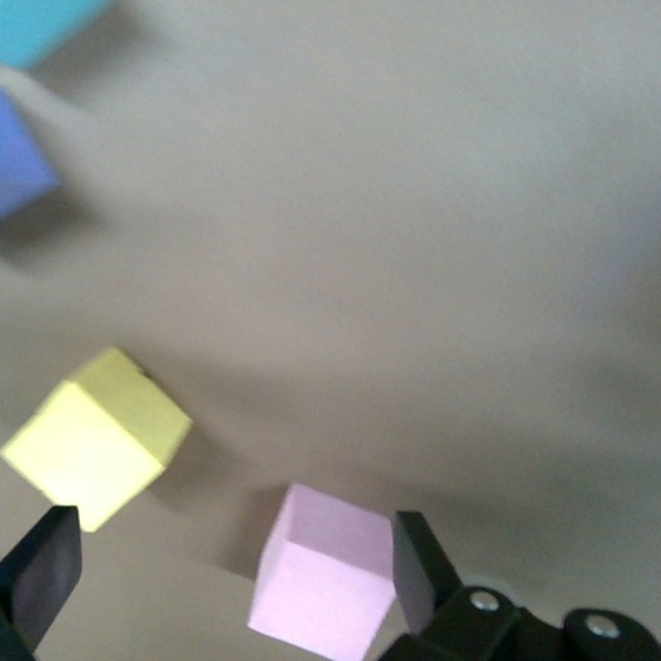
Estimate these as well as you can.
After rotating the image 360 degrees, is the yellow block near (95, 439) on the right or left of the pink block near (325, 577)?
left
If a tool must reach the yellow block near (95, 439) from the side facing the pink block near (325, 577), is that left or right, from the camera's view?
right
